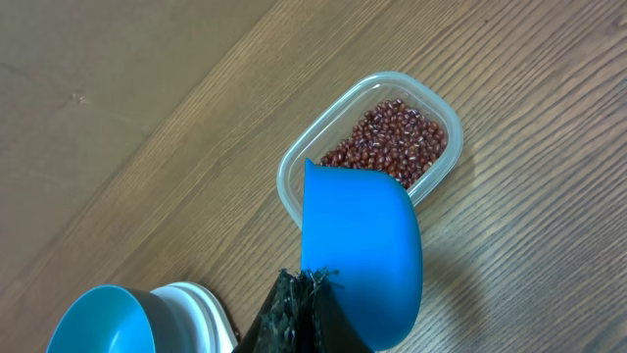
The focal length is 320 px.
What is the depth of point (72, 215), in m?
0.563
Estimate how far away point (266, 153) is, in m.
0.409
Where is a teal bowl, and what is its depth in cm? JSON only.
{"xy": [119, 320], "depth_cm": 36.1}
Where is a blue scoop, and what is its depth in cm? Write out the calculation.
Position in the image: (360, 222)
Endpoints: (301, 254), (421, 257)
Apparent size = √((421 − 301)² + (257 − 254)²) = 120 px
True size ≈ 4.3 cm
Depth = focal length × true size / apparent size = 320 × 4.3 / 120 = 11.5 cm
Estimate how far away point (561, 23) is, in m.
0.296
